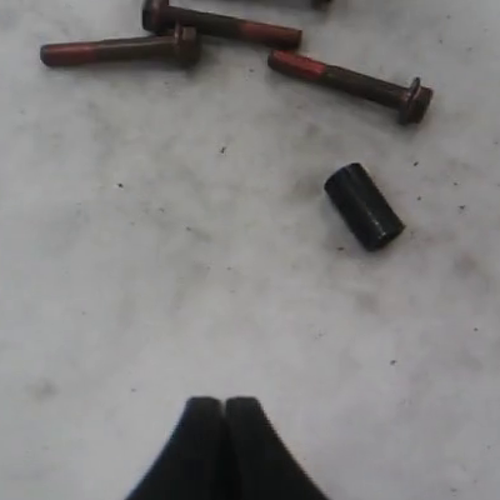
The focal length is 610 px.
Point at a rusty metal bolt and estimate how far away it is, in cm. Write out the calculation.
Location: (180, 46)
Edge pixels: (43, 46), (199, 46)
Size in the image = 199 - 43 = 156 px
Real size ≈ 7.2 cm
Depth = focal length × real size / size in the image = 610 × 7.2 / 156 = 28.2 cm
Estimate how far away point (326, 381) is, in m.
0.238
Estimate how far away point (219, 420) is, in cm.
10.4
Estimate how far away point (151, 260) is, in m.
0.255
